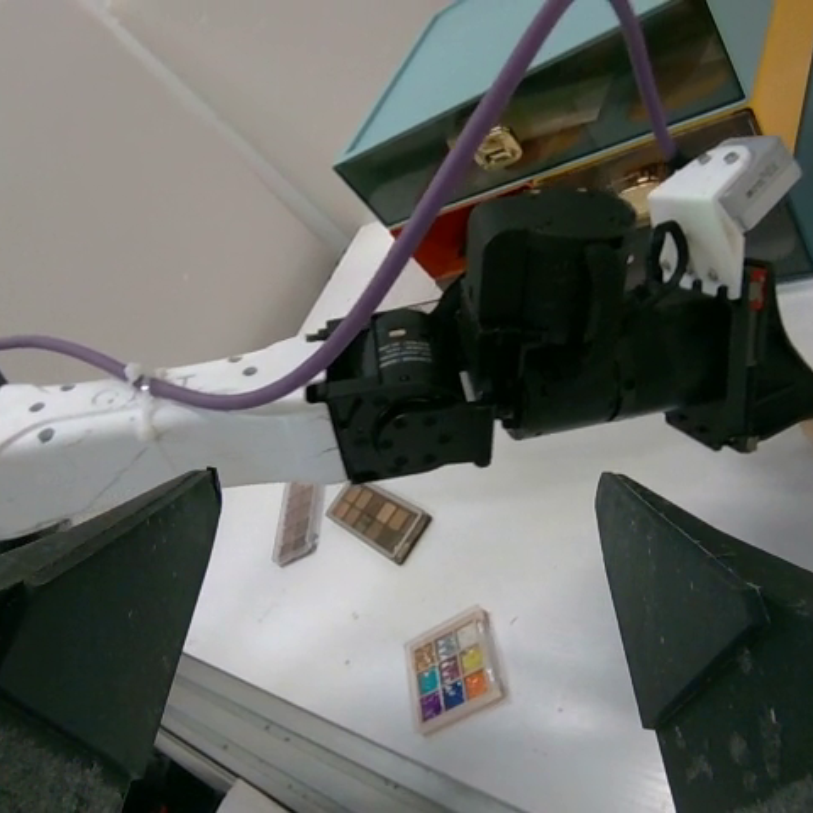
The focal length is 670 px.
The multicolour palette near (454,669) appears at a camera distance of 47 centimetres.
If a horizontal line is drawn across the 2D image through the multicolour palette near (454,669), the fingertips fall above it.
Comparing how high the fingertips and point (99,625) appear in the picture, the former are higher.
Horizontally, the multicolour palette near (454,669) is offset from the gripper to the right.
